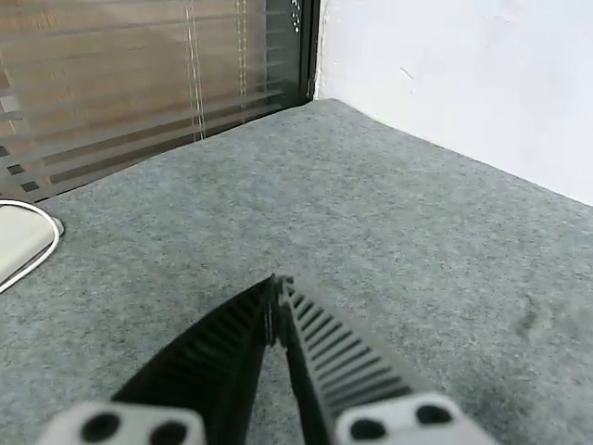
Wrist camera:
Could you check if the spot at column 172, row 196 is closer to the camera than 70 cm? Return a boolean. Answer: True
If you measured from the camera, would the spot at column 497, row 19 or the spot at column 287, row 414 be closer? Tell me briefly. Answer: That's the spot at column 287, row 414.
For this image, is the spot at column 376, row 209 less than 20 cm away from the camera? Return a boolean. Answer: False
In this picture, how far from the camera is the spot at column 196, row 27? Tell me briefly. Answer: Approximately 48.5 cm.
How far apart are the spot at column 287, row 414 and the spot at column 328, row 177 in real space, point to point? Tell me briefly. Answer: approx 26.6 cm
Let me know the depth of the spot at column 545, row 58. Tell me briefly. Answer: It's 40.6 cm away.
